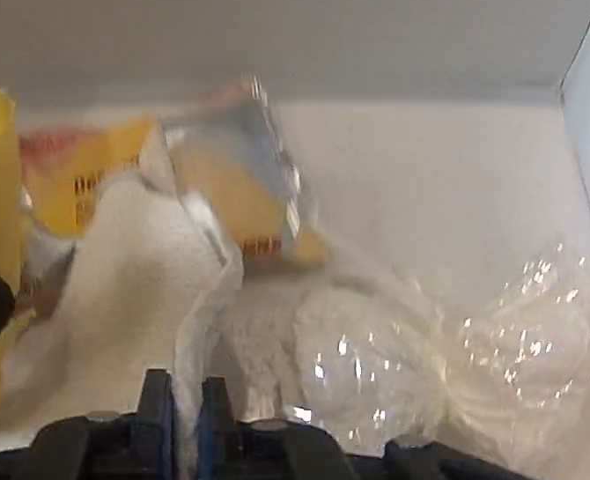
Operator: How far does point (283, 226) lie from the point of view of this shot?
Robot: 25.9 centimetres
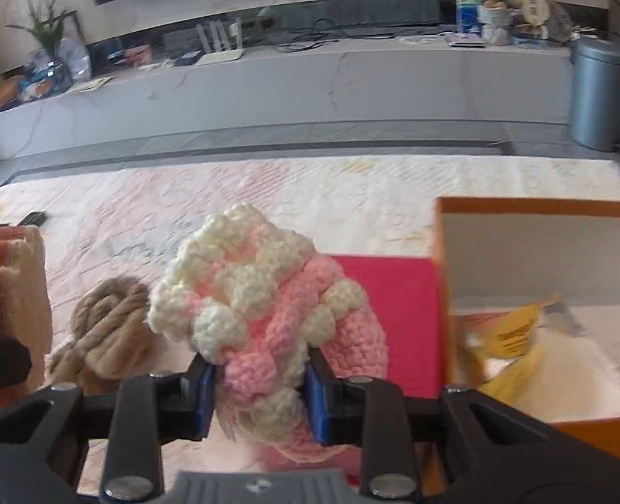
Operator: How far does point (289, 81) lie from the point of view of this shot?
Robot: 172.9 centimetres
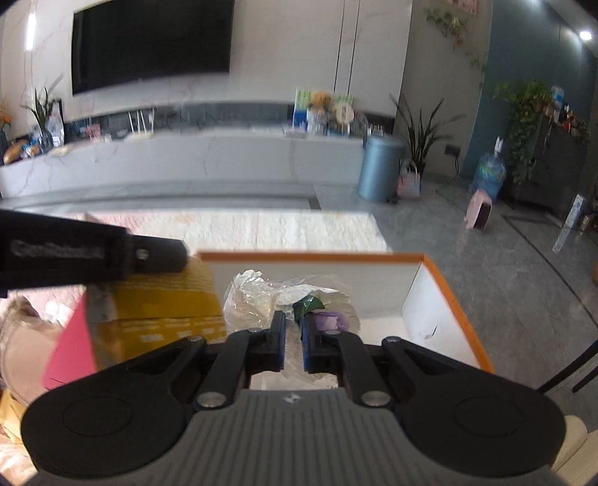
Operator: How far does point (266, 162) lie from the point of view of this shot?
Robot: 167.1 centimetres
